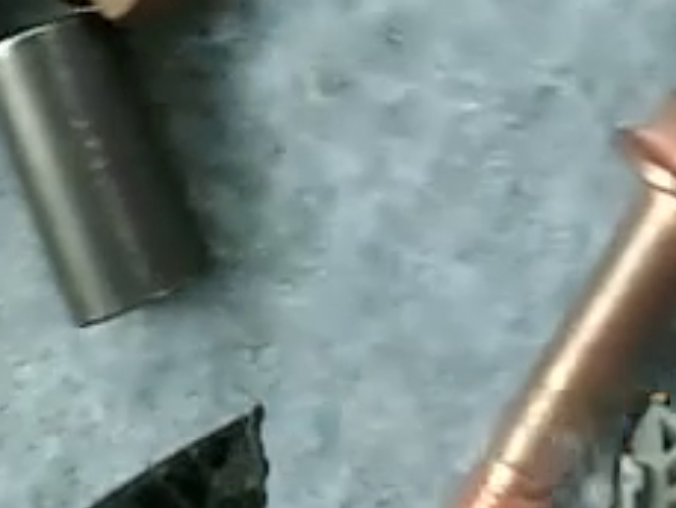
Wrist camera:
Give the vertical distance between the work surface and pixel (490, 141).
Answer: Measured up from the work surface, pixel (490, 141) is at 0 millimeters.
